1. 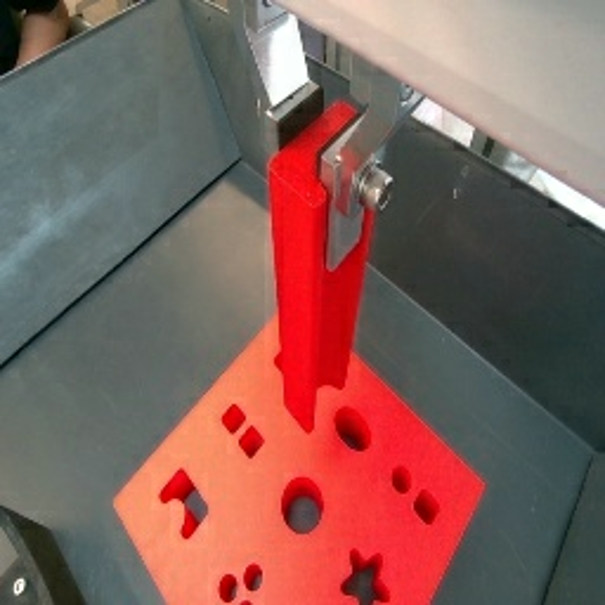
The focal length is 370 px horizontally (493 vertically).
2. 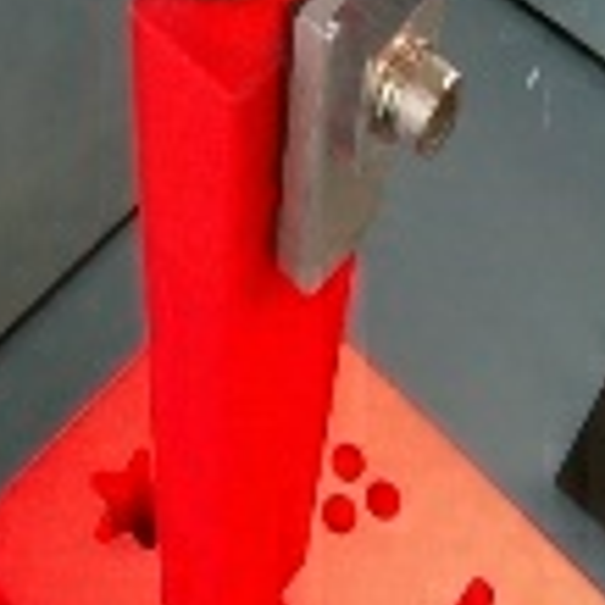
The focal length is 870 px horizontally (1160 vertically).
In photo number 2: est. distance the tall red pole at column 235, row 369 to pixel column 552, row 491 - 323 mm.
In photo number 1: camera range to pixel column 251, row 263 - 494 mm.
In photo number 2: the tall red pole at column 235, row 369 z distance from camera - 160 mm.
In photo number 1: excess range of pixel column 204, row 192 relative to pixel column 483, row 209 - 194 mm.
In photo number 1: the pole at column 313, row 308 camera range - 155 mm.
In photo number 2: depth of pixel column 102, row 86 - 479 mm.
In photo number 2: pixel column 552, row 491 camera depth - 446 mm.
